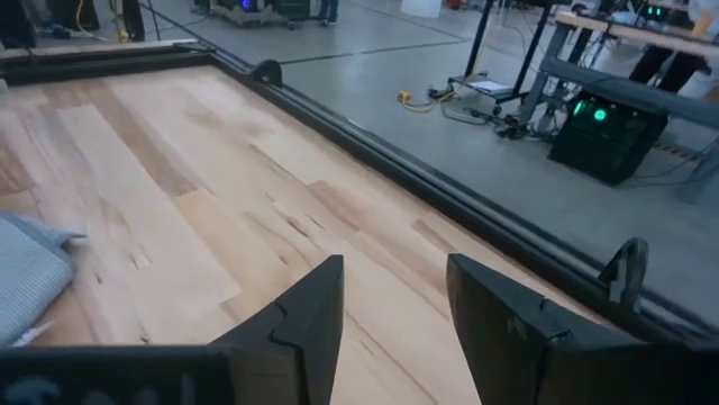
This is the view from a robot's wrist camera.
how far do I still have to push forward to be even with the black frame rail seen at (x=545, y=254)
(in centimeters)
22.5 centimeters ahead.
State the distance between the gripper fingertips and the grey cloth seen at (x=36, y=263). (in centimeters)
Close to 30.4 centimeters.
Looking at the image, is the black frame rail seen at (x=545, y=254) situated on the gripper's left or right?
For the black frame rail seen at (x=545, y=254), it's right.
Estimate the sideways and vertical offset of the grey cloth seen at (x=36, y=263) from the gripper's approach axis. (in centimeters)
Aligning the claw with the grey cloth seen at (x=36, y=263) in the end effector's frame takes 25.6 centimeters left and 8.2 centimeters down.
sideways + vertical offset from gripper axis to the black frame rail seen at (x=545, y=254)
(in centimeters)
Aligning the claw with the black frame rail seen at (x=545, y=254) in the end effector's frame takes 17.3 centimeters right and 11.8 centimeters down.
